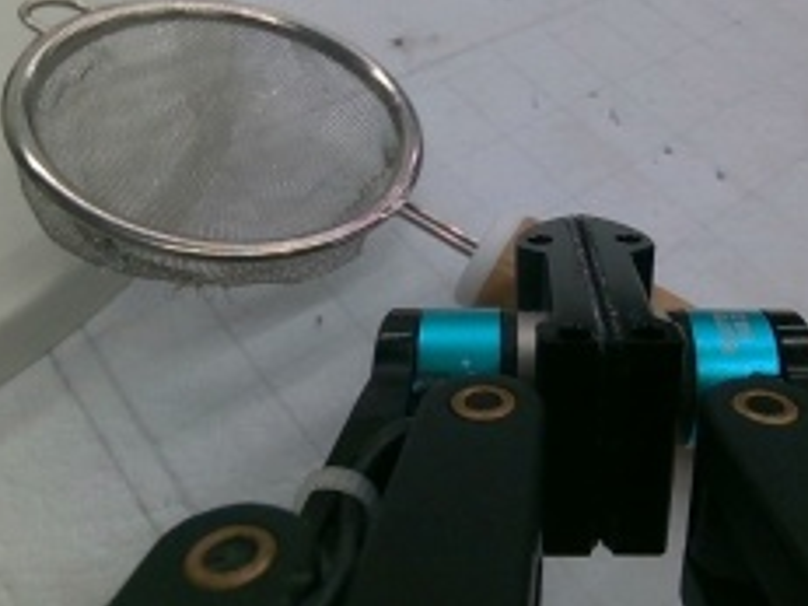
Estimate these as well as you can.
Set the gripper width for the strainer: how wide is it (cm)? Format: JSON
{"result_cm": 6.4}
